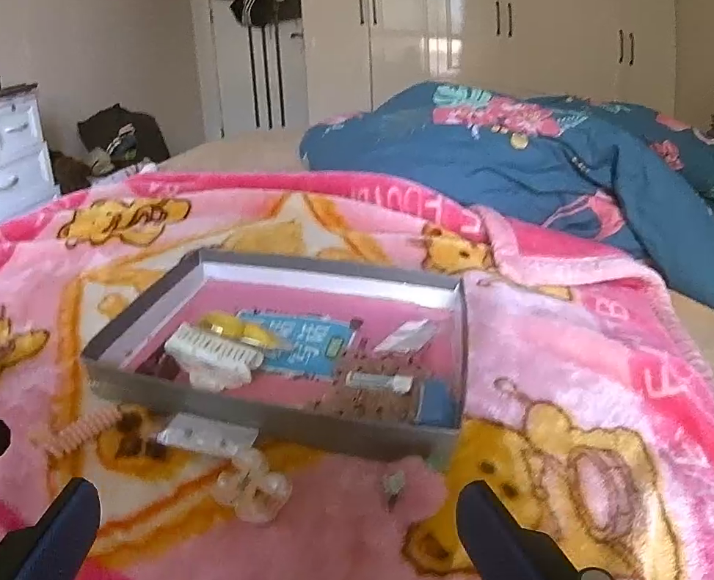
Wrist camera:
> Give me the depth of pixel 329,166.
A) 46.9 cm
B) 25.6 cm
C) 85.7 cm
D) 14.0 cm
C) 85.7 cm
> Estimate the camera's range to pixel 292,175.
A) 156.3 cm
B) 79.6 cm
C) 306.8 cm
B) 79.6 cm
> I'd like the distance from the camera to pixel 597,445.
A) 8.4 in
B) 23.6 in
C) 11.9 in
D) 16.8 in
C) 11.9 in
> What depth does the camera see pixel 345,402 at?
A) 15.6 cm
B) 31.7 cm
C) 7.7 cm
B) 31.7 cm
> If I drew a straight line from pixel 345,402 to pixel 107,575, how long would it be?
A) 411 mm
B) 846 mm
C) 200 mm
C) 200 mm
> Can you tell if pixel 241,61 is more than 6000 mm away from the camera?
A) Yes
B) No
B) No
